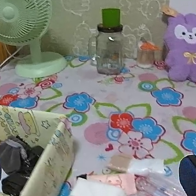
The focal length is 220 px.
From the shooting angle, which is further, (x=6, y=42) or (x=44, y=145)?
(x=6, y=42)

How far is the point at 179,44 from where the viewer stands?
0.58 meters

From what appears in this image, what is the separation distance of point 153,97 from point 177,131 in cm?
13.4

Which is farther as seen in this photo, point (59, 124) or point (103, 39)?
point (103, 39)

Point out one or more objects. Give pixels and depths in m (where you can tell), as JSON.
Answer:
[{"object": "clear plastic pouch", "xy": [165, 194]}, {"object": "purple plush rabbit", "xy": [187, 48], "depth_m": 0.566}, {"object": "cream cartoon-print fabric box", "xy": [53, 153], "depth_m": 0.255}, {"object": "grey sock", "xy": [12, 151], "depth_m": 0.305}]

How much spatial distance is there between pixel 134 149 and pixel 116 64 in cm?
30.3

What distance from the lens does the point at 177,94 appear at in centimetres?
53.2

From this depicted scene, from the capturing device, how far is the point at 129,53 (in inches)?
28.98

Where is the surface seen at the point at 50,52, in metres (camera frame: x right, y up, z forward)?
(-0.167, 0.163, 0.741)

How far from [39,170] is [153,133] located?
257 millimetres

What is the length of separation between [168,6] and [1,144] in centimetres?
61.6

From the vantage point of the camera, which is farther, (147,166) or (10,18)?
(10,18)

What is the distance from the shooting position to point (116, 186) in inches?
10.80

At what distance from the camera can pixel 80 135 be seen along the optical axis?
0.41 m

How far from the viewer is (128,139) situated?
0.40 m

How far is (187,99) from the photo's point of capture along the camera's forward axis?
0.51m

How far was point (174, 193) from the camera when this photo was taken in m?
0.29

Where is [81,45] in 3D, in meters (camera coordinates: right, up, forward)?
(-0.059, 0.186, 0.750)
